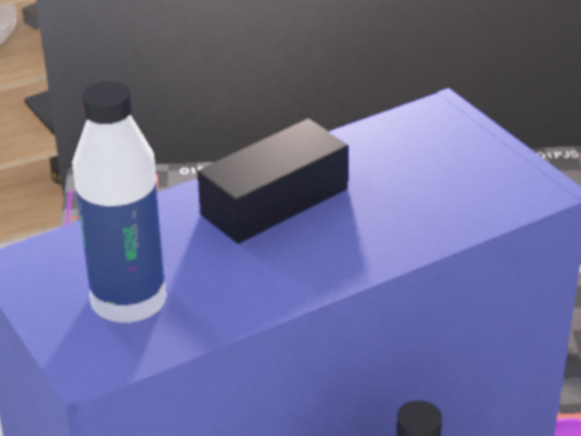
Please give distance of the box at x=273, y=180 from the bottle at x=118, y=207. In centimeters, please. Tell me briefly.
~15.3 cm
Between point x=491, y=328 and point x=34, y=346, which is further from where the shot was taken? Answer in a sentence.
Point x=491, y=328 lies farther out.
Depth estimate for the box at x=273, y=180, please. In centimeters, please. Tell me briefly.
Somewhere near 100.5 cm.
